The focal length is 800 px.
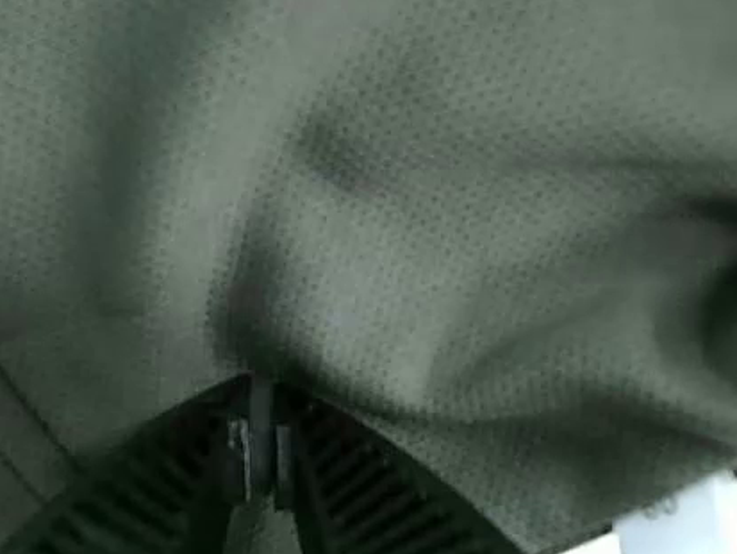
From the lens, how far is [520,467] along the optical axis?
135 millimetres

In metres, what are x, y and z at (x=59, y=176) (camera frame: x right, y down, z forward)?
(-0.042, -0.014, 0.108)

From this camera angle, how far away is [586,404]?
13.1 cm

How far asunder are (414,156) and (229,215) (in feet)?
0.086

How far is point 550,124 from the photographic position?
109 millimetres

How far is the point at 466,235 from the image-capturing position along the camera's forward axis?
0.380 ft

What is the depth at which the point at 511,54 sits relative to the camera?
0.106 metres

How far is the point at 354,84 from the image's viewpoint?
104 millimetres

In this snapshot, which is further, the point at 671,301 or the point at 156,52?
the point at 671,301

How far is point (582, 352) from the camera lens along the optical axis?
126 millimetres

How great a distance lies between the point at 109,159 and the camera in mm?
107

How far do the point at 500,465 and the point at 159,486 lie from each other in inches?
2.44

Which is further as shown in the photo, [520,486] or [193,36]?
[520,486]

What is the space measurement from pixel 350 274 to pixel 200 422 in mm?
29

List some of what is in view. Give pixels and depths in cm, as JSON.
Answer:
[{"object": "dark shirt", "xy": [332, 124], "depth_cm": 10.6}]

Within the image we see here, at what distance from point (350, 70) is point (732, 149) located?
5.5 cm

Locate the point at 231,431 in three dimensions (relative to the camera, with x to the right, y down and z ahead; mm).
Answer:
(-18, 21, 107)
